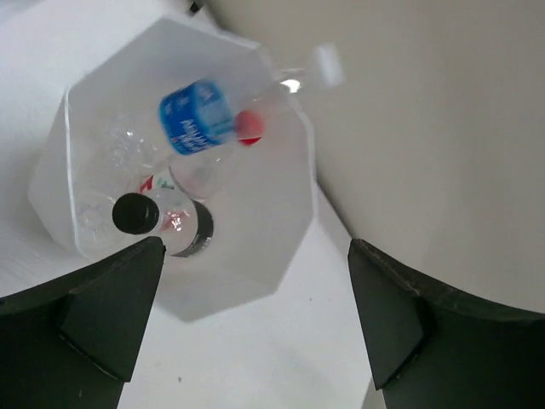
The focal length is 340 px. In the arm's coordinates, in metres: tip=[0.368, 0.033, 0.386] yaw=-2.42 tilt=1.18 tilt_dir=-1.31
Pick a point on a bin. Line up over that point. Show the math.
Bin: at (260, 256)
Where the gripper would land: (40, 238)
Gap right in the image ≈ 0.126 m
Gap up in the image ≈ -0.015 m
Image right, in the arm's axes = (cos(yaw), sin(yaw)) = (cos(-2.42), sin(-2.42)) = (-0.751, -0.661)
Image up, in the arm's axes = (-sin(yaw), cos(yaw)) = (0.661, -0.751)
Move = gap right * image right + gap up * image up = 0.126 * (-0.751, -0.661) + (-0.015) * (0.661, -0.751) = (-0.105, -0.072) m
New position = tip + move = (0.368, 0.033) + (-0.105, -0.072) = (0.263, -0.039) m
Length of the move = sqrt((-0.105)^2 + (-0.072)^2) = 0.127 m
Lined up already (within 0.02 m)? 0.127 >= 0.02, so no
